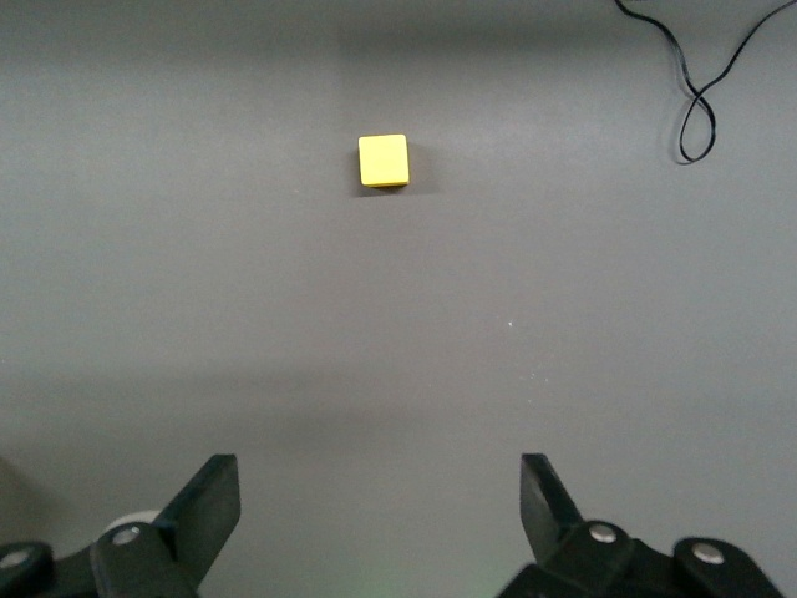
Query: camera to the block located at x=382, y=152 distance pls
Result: ~50.9 centimeters
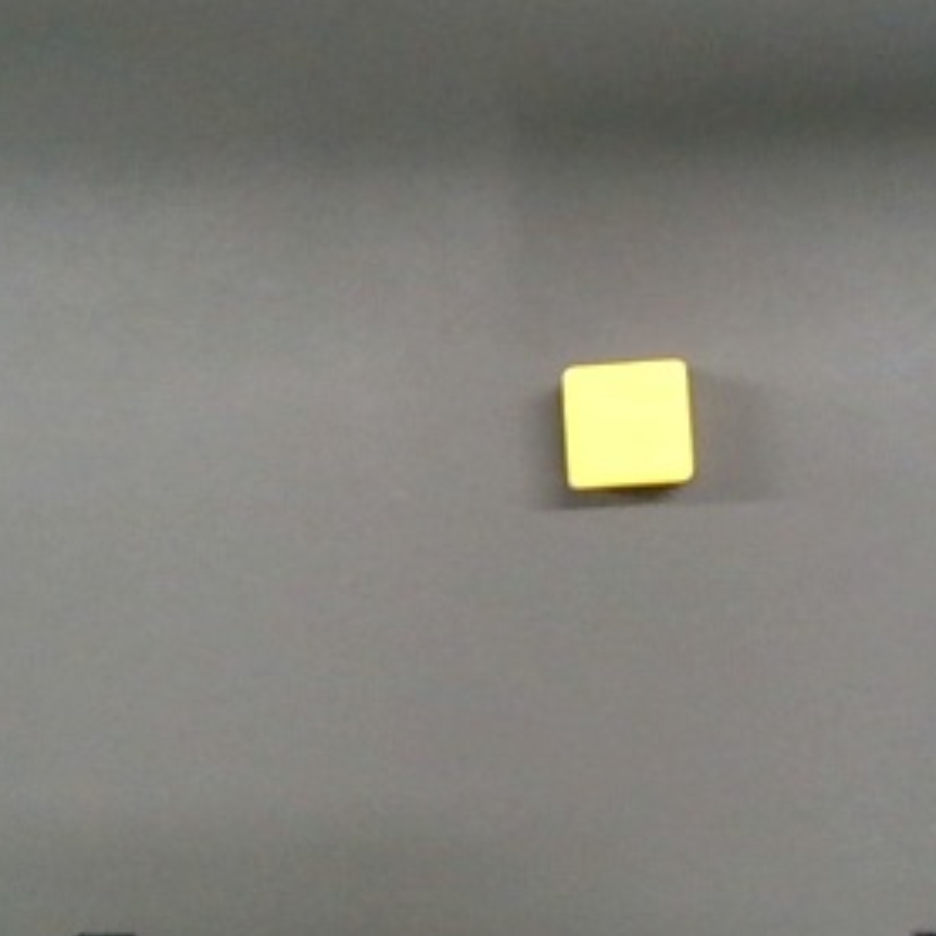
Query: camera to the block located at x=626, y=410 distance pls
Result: ~53.5 centimeters
